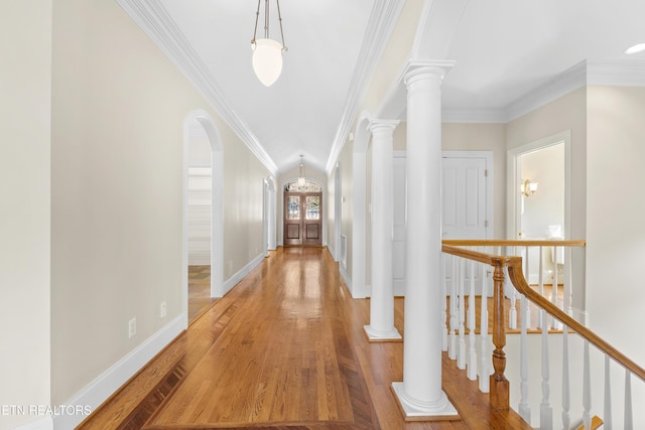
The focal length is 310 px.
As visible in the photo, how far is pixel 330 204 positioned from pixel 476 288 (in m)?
5.62

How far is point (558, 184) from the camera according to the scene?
19.0 feet

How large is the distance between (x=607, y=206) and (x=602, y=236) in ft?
1.03

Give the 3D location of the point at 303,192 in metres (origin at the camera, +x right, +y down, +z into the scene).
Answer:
(-0.72, -0.86, 11.83)

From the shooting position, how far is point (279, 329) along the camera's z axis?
3.15m

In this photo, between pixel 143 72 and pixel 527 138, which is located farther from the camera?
pixel 527 138

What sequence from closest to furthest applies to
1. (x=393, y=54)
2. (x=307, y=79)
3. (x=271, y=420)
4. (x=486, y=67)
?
(x=271, y=420) < (x=393, y=54) < (x=486, y=67) < (x=307, y=79)

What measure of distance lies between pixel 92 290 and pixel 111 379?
24.8 inches

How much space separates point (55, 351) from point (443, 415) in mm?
2141

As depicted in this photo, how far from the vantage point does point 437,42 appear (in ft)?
5.50

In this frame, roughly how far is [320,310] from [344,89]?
290cm

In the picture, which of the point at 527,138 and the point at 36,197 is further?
the point at 527,138

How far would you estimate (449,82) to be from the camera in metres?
3.57

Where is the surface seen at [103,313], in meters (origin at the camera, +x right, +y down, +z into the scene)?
(-1.39, 0.62, 1.93)

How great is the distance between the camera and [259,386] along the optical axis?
211 centimetres

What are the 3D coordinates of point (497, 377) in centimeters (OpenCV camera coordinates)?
(105, 98, 184)

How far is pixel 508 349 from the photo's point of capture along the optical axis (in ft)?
10.3

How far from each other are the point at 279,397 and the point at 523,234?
18.9ft

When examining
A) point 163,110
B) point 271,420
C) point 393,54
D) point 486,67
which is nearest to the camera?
point 271,420

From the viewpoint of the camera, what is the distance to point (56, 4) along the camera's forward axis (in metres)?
1.57

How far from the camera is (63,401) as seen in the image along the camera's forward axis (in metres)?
1.63

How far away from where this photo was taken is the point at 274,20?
274 cm
